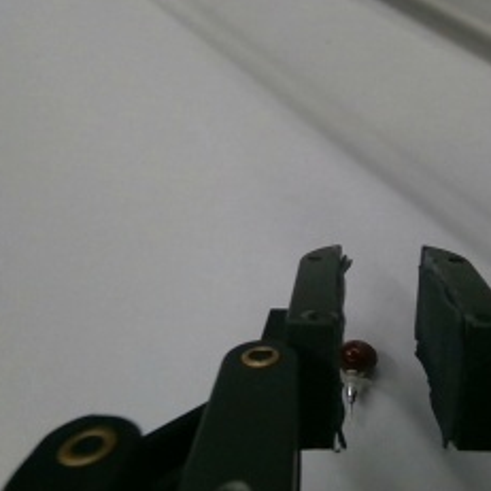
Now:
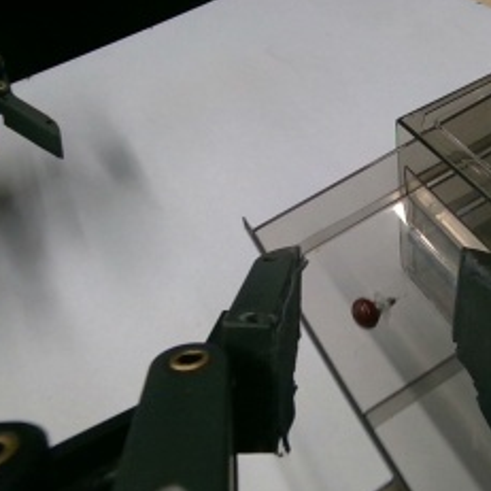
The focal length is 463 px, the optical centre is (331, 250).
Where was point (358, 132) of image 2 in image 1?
out of view
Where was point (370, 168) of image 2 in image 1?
out of view
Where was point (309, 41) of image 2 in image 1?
out of view
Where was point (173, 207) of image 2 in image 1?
out of view
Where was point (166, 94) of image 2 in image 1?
out of view
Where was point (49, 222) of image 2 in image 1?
out of view
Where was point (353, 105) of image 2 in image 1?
out of view
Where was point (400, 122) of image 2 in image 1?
out of view
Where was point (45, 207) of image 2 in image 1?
out of view
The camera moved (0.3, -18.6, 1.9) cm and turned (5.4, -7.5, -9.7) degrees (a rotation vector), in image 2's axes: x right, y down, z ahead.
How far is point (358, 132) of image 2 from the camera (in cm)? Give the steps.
In image 1: out of view, so can't triangulate
Depth ≈ 32.3 cm
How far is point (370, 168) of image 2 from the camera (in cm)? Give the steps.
In image 1: out of view, so can't triangulate
Depth ≈ 17.5 cm
